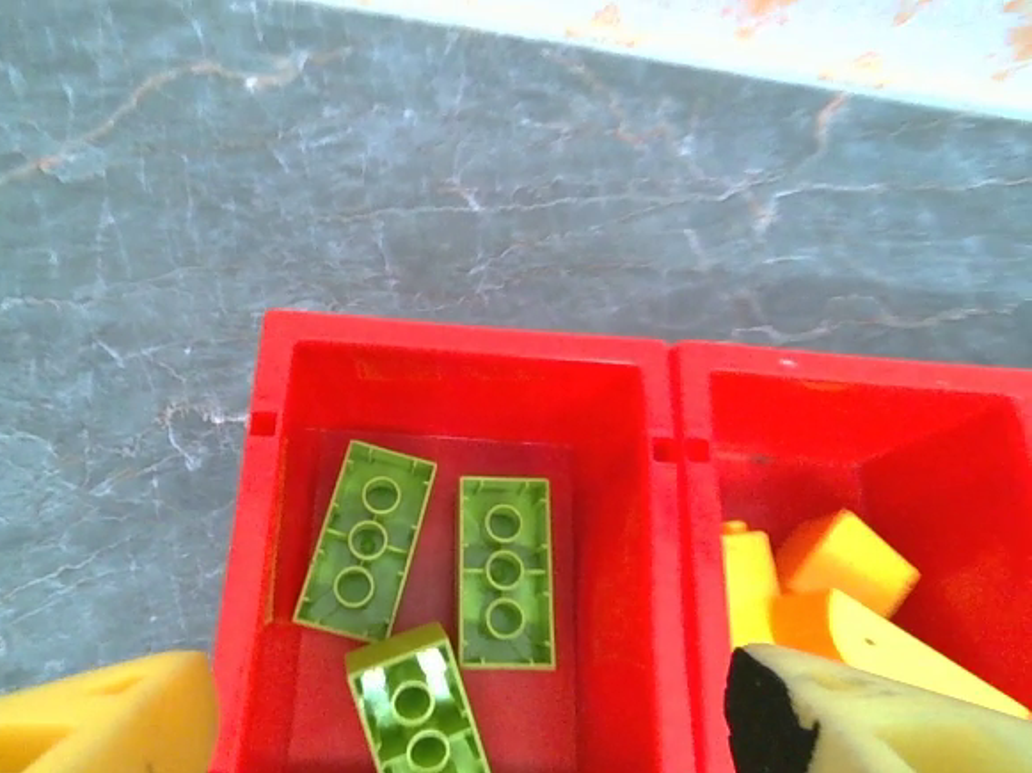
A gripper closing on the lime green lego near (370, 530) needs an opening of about 1.2 inches.
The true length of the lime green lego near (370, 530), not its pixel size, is 2.5 inches.
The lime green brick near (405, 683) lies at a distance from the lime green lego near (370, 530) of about 2.1 inches.
